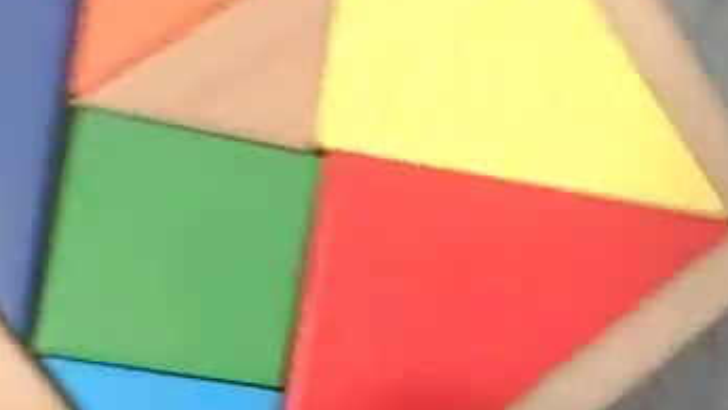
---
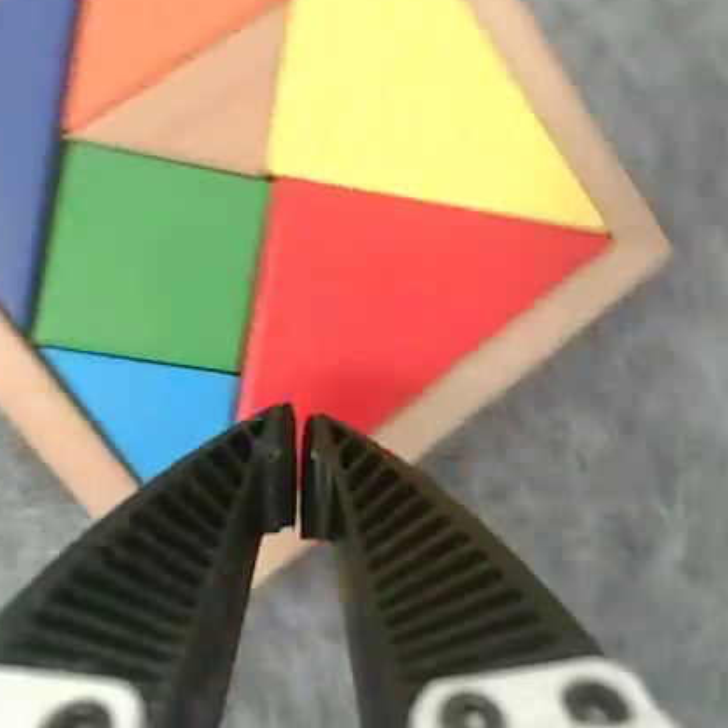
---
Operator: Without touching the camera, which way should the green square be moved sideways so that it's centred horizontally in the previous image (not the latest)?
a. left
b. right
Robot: b
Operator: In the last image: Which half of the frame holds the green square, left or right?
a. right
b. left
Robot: b
